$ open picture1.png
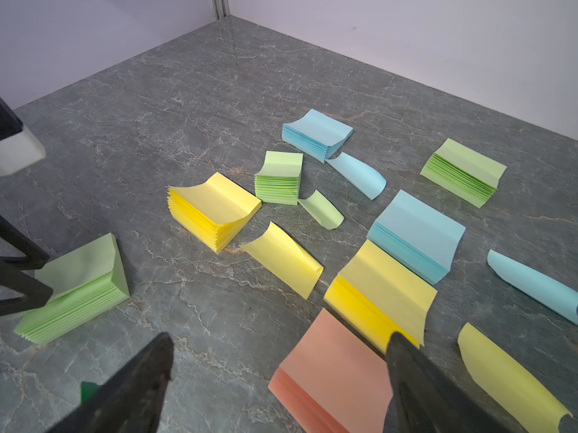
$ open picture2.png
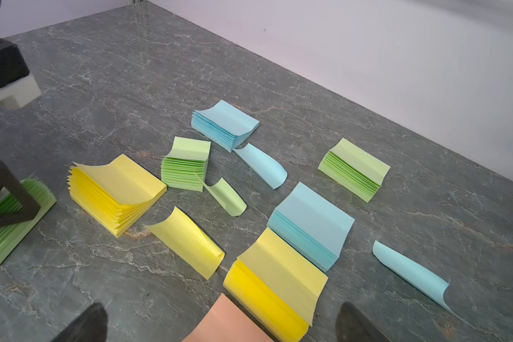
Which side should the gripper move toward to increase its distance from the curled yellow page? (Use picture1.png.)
left
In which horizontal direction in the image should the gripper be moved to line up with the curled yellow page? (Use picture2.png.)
left
